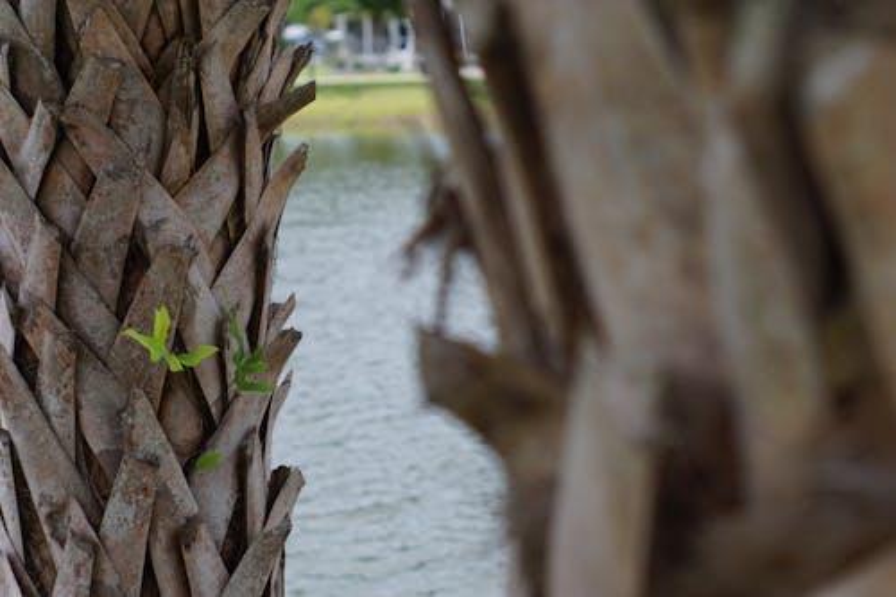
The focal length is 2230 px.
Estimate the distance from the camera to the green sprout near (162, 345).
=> 7.3 ft
